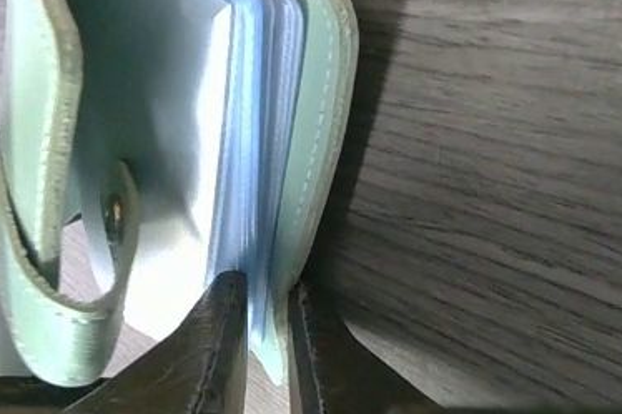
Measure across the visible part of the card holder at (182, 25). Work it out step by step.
Physical size ≈ 6.0 cm
Edge pixels: (5, 93), (345, 119)
Size in pixels = √((345 - 5)² + (119 - 93)²) = 341 px
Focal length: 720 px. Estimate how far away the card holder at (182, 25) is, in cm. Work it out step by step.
Depth = focal length × physical size / size in pixels = 720 × 6.0 / 341 = 12.7 cm
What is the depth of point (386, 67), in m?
0.11
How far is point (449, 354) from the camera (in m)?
0.12
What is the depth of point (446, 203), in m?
0.11
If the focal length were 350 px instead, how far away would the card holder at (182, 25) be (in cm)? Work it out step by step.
Depth = focal length × physical size / size in pixels = 350 × 6.0 / 341 = 6.2 cm
